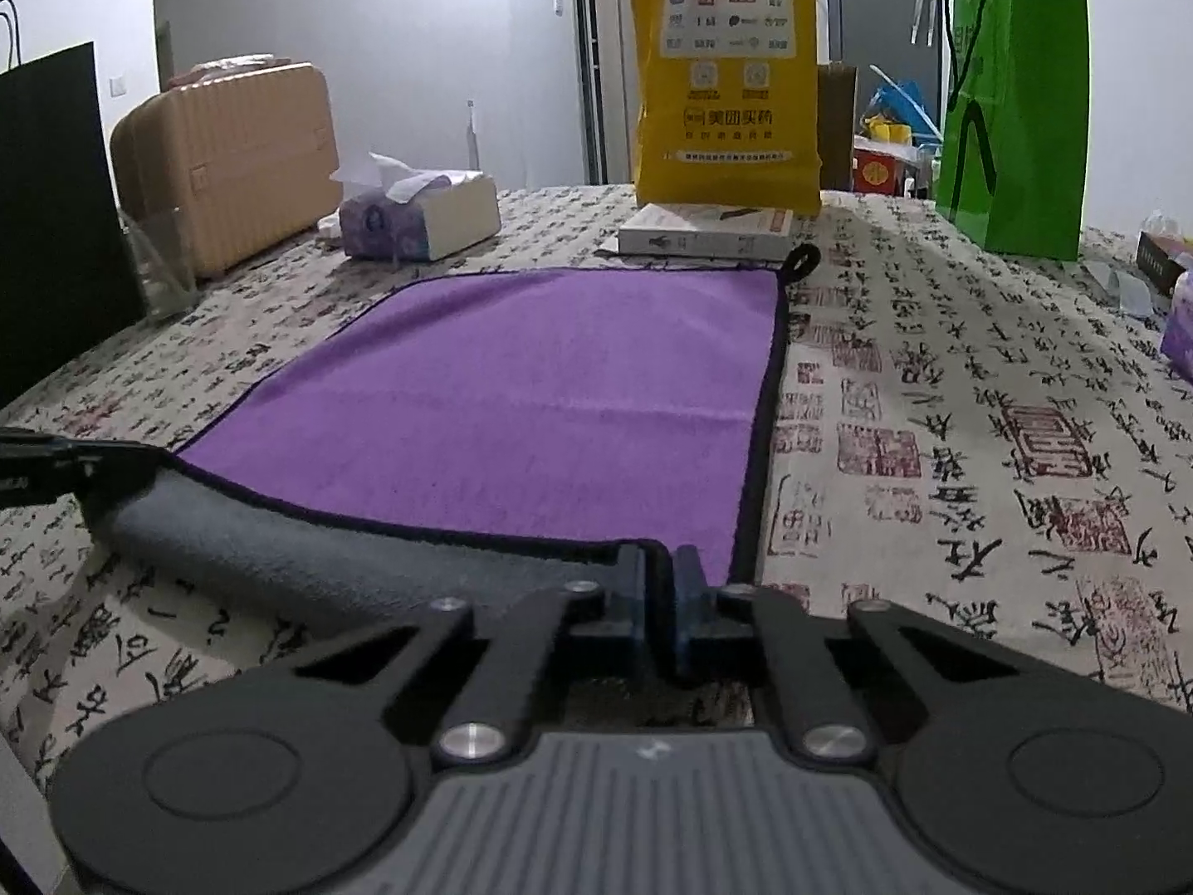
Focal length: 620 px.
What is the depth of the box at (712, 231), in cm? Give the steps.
True size ≈ 13.1 cm
Edge pixels: (620, 227), (793, 236)
Size in pixels = √((793 − 620)² + (236 − 227)²) = 173 px
Distance = focal length × true size / size in pixels = 620 × 13.1 / 173 = 46.9 cm
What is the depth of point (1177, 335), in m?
0.270
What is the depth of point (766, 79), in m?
0.478
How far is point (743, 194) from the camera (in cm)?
54.0
